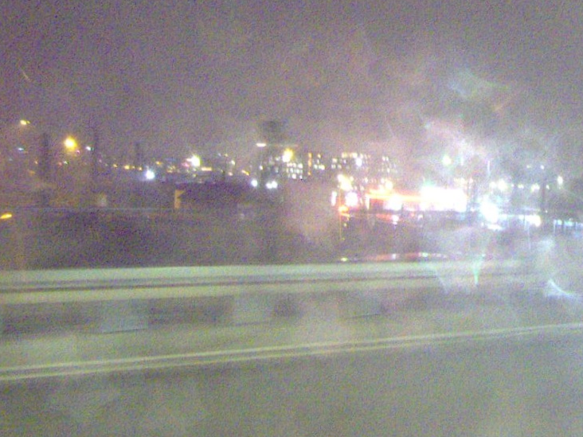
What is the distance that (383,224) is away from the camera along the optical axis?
12282mm

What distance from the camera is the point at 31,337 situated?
7.60 m

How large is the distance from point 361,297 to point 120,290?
9.54ft

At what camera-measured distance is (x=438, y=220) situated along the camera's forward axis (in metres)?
12.6

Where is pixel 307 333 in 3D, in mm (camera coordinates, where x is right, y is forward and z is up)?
(175, 8008, -1123)

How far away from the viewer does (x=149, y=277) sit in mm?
8002

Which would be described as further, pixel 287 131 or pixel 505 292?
pixel 287 131

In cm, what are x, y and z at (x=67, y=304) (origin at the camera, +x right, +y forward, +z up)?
(-235, 877, -88)

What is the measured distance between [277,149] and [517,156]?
683 inches

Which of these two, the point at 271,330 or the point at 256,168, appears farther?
the point at 256,168

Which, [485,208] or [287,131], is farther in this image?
[287,131]

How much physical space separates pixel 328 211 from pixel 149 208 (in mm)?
2661

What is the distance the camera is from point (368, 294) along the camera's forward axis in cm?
1000

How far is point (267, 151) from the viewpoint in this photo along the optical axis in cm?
2232

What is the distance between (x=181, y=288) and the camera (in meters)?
8.10

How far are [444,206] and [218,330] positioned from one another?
5664mm

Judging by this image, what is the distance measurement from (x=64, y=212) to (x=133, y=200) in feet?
2.82

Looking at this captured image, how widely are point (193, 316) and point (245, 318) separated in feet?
1.77

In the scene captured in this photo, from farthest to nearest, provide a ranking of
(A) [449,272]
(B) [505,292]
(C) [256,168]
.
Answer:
(C) [256,168] → (B) [505,292] → (A) [449,272]

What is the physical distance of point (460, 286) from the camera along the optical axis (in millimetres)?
10650

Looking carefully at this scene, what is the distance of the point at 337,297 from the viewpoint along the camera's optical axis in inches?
379

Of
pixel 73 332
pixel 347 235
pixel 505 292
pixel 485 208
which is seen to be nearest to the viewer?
pixel 73 332

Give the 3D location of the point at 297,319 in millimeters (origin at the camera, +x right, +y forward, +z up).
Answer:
(85, 8454, -1034)
